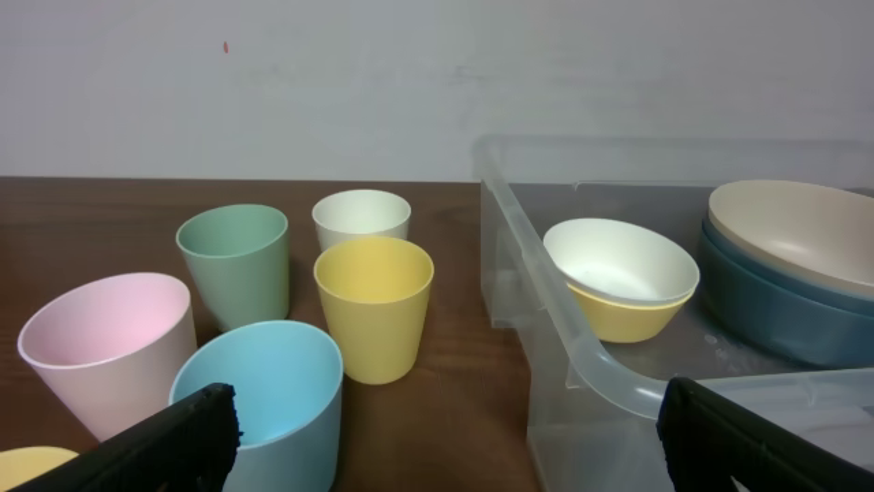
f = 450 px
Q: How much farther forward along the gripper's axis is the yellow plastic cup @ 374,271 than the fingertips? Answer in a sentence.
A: Along the tool axis, the yellow plastic cup @ 374,271 sits beyond the tool tip by 21.7cm.
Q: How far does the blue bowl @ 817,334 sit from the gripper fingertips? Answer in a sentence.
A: From the end effector fingertips to the blue bowl @ 817,334 it is 32.6cm.
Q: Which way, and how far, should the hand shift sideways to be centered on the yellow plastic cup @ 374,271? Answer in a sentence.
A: To line the gripper up with the yellow plastic cup @ 374,271, it needs to move 4.8cm to the left.
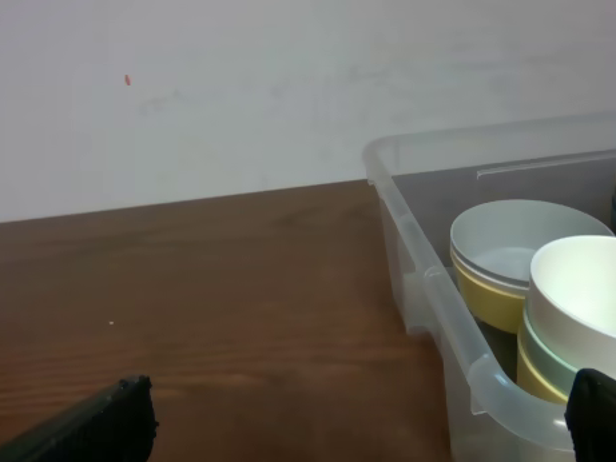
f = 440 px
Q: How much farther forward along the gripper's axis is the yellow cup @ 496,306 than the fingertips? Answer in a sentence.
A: Along the tool axis, the yellow cup @ 496,306 sits beyond the tool tip by 18.2cm.
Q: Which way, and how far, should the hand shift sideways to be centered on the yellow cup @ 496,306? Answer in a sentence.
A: To line the gripper up with the yellow cup @ 496,306, it needs to move 10.1cm to the right.
